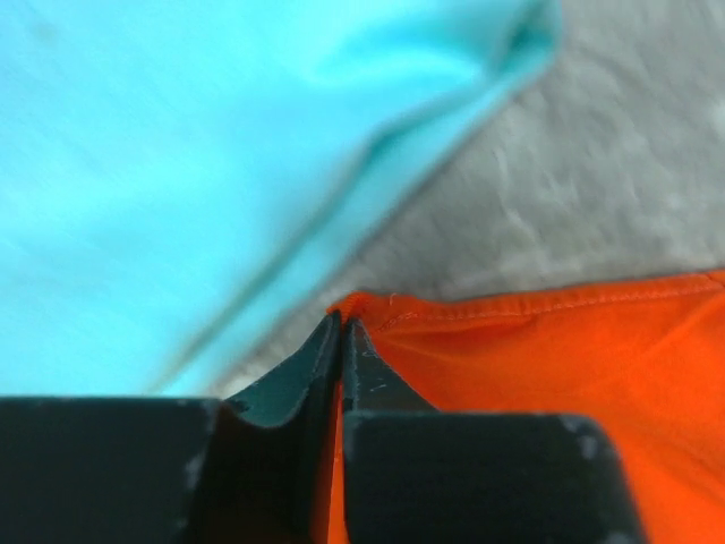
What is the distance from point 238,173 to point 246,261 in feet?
0.073

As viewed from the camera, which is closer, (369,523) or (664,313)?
(369,523)

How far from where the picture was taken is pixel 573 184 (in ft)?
0.468

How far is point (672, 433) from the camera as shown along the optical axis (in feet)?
0.545

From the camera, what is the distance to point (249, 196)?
10.7 cm

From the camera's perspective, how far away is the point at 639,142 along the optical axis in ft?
0.455

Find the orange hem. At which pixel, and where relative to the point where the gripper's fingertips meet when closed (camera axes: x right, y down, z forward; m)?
(544, 341), offset (0.071, 0.006, 0.007)

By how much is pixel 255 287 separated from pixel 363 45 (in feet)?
0.220

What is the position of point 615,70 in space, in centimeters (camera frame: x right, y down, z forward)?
(7.8, -6.2, 13.4)

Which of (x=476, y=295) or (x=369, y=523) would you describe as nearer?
(x=369, y=523)

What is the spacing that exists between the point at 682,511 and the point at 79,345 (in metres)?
0.222

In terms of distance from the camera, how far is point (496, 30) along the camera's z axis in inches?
4.13

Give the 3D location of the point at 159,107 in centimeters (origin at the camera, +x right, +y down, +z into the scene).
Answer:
(-4.7, -3.9, 10.2)

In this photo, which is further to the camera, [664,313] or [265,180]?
[664,313]

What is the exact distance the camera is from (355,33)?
10.3cm

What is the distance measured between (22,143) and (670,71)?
0.584 feet

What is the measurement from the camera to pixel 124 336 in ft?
0.381

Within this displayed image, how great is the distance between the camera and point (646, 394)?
16.2 cm
